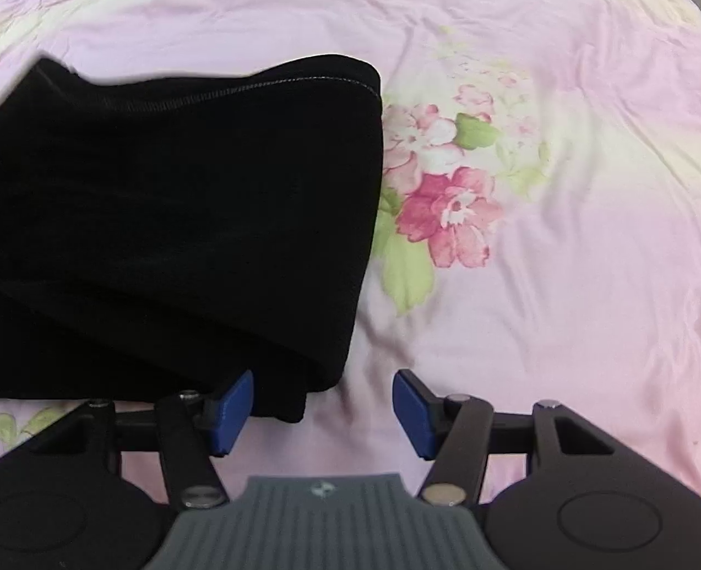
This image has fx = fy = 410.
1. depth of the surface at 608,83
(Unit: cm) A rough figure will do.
33 centimeters
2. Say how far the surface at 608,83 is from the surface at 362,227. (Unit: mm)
337 millimeters
